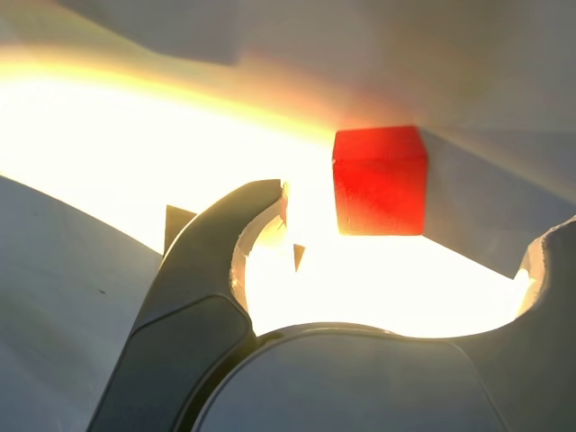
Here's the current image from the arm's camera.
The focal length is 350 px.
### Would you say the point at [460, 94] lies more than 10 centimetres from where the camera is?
Yes

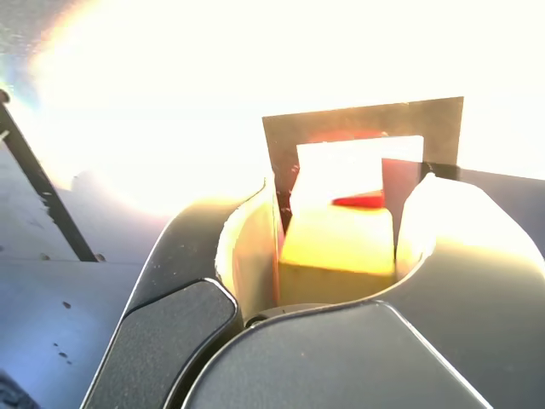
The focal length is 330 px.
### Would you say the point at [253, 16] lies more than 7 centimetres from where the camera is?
Yes

